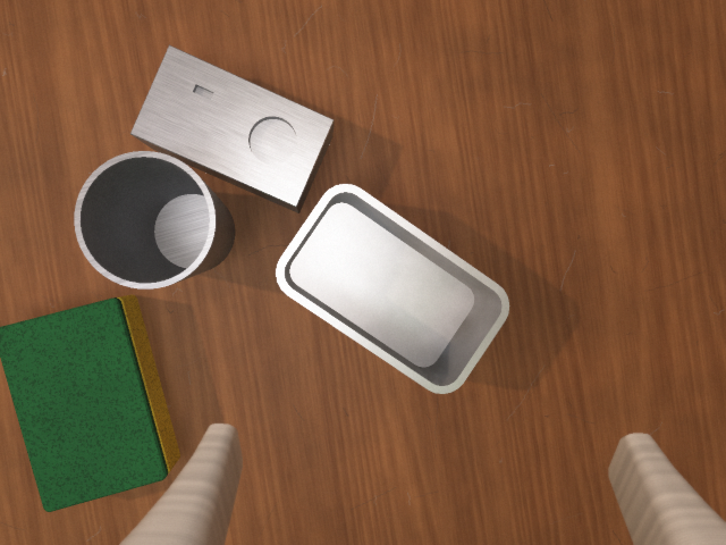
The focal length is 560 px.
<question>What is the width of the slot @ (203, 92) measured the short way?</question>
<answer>0.2 inches.</answer>
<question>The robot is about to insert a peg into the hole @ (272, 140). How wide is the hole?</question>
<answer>1.1 inches.</answer>
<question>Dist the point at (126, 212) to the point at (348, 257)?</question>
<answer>5.4 inches.</answer>
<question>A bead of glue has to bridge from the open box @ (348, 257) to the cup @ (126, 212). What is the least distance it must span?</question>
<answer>1.2 inches.</answer>
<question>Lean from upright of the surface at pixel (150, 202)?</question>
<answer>3 deg.</answer>
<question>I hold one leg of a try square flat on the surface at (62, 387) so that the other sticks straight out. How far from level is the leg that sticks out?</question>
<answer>90 deg.</answer>
